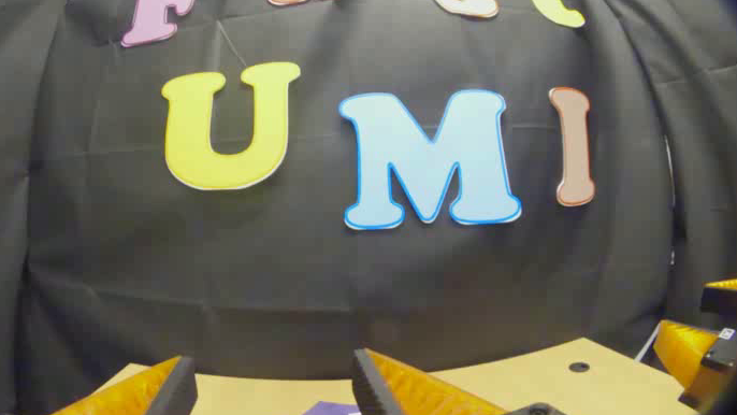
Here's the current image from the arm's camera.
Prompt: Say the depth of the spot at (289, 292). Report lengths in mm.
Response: About 686 millimeters.

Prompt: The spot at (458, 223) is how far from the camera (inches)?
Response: About 28.9 inches from the camera.

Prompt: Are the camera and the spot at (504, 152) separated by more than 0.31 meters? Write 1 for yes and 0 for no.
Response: 1

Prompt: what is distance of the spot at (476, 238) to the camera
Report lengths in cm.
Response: It's roughly 74.1 centimeters from the lens.

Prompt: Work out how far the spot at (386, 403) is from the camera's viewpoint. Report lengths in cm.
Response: About 10.1 centimeters from the camera.

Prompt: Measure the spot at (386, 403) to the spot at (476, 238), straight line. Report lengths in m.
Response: approx 0.681 meters

